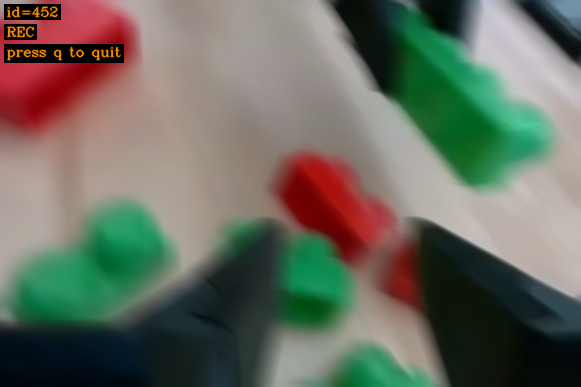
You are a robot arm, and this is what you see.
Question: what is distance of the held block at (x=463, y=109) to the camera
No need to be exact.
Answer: 7 inches

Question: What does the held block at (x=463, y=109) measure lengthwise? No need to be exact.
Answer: 3 inches

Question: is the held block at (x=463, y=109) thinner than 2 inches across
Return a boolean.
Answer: true

